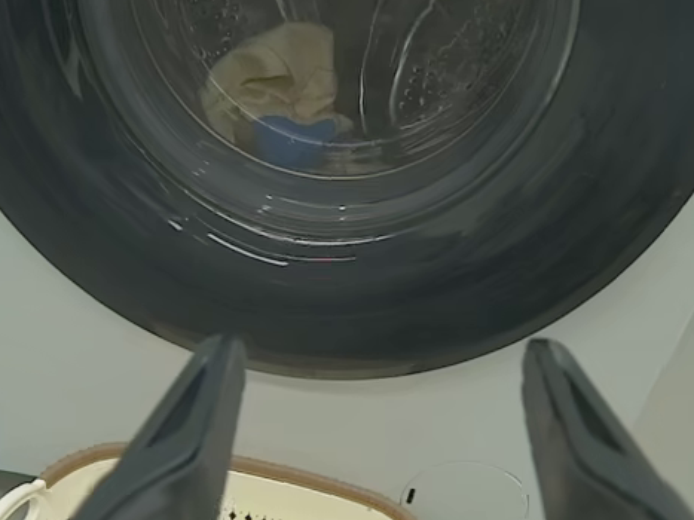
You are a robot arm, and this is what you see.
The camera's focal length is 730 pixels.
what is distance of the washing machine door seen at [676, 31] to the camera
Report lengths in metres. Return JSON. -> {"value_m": 0.378}
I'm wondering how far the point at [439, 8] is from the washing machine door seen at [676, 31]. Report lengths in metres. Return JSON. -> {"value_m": 0.141}
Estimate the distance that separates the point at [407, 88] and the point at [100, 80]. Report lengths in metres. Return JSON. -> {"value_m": 0.195}
